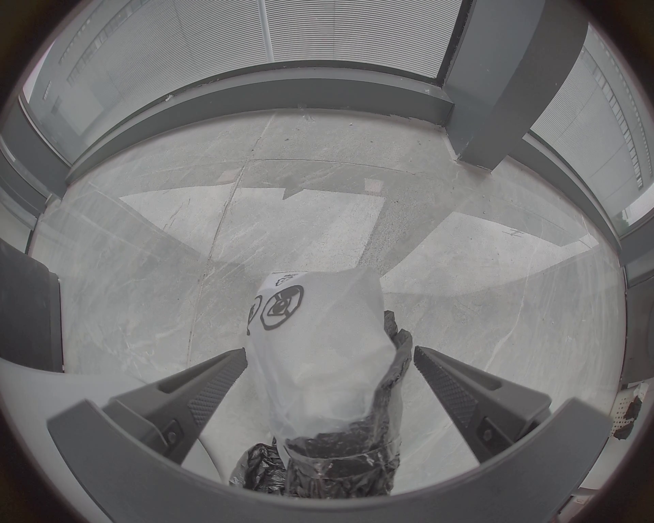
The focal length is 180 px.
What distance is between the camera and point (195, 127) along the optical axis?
0.831ft

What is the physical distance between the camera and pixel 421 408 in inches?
4.89

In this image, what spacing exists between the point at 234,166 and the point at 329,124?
16.0cm

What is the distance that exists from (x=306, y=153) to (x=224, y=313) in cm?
21.9

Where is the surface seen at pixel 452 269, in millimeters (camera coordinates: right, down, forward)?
(138, 8, 167)

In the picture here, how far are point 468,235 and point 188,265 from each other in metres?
0.333

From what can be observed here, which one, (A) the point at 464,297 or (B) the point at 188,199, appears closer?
(A) the point at 464,297

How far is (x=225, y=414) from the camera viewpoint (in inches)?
4.66

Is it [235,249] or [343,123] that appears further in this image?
[343,123]

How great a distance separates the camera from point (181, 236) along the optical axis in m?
0.182

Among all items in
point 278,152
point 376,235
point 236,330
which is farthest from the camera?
point 278,152

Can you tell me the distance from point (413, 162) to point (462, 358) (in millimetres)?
248

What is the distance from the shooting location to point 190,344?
14.4 cm

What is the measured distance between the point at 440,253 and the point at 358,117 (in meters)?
0.255

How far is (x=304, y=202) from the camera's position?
19.4cm

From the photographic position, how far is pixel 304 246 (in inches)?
6.97

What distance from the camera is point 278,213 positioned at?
0.621 ft

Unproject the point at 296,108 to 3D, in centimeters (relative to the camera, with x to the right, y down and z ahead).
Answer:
(-5.3, -27.8, 25.3)

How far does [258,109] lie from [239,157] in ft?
0.456

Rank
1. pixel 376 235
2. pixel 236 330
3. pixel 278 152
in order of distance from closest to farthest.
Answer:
pixel 236 330 → pixel 376 235 → pixel 278 152

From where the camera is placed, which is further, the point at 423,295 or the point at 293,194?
the point at 293,194

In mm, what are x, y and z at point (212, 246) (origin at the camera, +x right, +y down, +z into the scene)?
(-128, -18, 178)

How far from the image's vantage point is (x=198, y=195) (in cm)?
20.0
